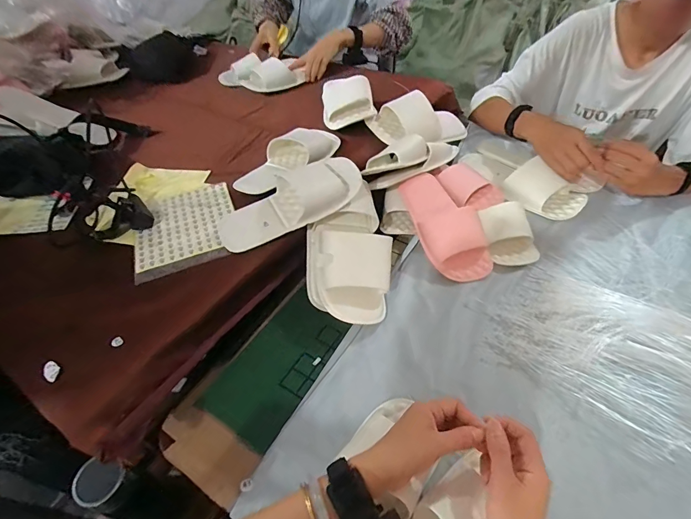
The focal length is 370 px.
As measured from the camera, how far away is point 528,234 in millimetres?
641

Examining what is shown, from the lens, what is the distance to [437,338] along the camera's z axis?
555 mm

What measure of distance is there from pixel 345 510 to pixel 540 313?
385 millimetres

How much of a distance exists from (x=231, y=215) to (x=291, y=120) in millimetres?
343

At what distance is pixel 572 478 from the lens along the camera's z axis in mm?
425

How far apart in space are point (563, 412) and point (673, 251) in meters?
0.399

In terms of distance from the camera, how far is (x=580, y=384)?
476mm

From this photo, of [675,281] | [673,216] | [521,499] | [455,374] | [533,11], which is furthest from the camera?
[533,11]

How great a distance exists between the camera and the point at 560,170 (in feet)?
2.353

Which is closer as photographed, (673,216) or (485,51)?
(673,216)

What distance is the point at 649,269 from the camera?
24.09 inches

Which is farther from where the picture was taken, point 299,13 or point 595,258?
point 299,13

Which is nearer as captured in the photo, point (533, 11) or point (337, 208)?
point (337, 208)

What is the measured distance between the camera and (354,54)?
1.053 meters

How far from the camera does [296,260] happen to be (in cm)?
58.5

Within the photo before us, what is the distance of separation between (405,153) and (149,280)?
0.461m

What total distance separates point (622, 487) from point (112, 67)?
1343 millimetres

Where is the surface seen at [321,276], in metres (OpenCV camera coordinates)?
(-0.037, 0.026, 0.565)

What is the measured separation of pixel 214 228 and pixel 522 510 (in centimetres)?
52.2

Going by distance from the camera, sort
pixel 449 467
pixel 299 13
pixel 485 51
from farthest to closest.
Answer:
pixel 485 51 > pixel 299 13 > pixel 449 467

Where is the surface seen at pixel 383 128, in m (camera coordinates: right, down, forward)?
(0.077, -0.267, 0.753)

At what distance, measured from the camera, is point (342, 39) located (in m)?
0.954

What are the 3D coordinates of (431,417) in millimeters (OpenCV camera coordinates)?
(88, 161, 378)
